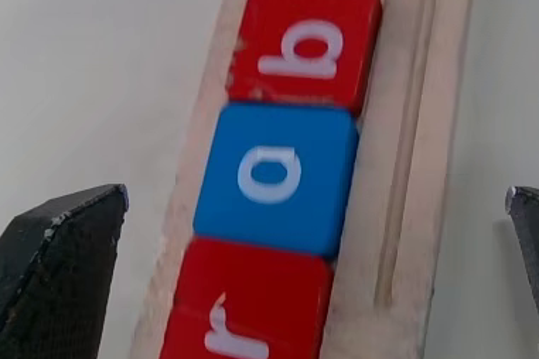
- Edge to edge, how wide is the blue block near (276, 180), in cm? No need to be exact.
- 3 centimetres
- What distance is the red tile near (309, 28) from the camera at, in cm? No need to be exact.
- 12 centimetres
